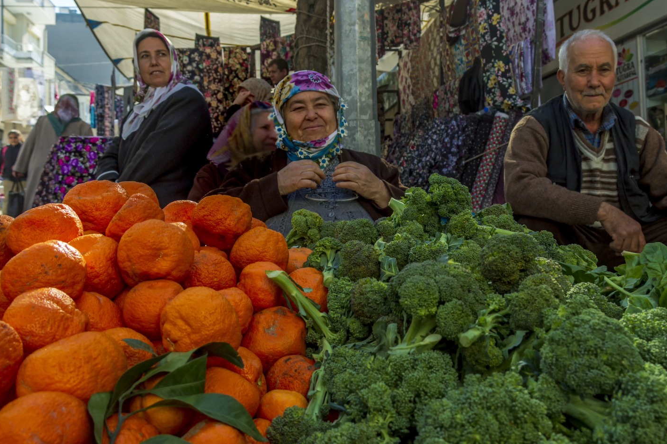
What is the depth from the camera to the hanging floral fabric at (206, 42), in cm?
725.0
